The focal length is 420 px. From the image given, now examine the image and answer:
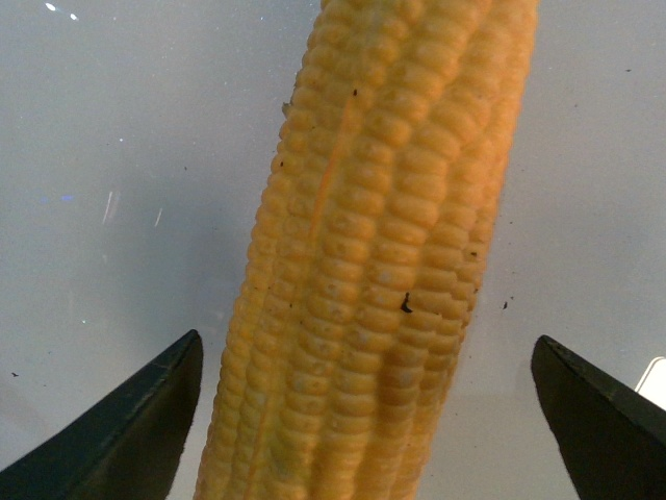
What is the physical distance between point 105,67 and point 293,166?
0.085 metres

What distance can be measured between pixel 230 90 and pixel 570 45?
3.57 inches

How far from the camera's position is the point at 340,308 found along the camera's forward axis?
0.225ft

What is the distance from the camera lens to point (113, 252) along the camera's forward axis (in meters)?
0.129

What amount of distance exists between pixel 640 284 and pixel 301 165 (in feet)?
0.332

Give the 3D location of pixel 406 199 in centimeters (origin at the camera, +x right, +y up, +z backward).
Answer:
(1.2, 0.9, -6.6)

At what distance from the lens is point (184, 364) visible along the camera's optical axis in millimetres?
86

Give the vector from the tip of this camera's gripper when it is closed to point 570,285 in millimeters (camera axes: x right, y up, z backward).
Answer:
(58, 14, -13)

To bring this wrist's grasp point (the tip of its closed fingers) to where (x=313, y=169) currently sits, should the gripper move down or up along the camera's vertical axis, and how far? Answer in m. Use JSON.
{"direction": "up", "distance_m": 0.037}

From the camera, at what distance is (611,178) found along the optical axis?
108 millimetres

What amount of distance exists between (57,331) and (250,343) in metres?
0.095

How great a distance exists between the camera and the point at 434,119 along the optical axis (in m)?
0.065

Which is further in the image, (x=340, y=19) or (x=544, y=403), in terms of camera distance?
(x=544, y=403)

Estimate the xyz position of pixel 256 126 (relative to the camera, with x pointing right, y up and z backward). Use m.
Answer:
(-0.022, 0.037, -0.118)

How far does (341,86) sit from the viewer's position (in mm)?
68

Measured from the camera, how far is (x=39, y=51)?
0.394 feet

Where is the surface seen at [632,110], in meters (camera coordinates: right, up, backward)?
(0.077, 0.037, -0.105)

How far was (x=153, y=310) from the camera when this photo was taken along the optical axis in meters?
0.131

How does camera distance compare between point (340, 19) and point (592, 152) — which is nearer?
point (340, 19)

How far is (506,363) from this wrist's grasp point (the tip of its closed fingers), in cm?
4.6

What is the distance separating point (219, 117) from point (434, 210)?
0.258 ft

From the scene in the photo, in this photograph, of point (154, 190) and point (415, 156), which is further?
point (154, 190)

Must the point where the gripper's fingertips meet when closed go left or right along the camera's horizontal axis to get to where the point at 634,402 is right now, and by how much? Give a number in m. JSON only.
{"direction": "right", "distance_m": 0.047}

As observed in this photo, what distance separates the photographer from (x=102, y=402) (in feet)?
0.240

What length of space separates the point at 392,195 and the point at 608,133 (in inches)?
3.03
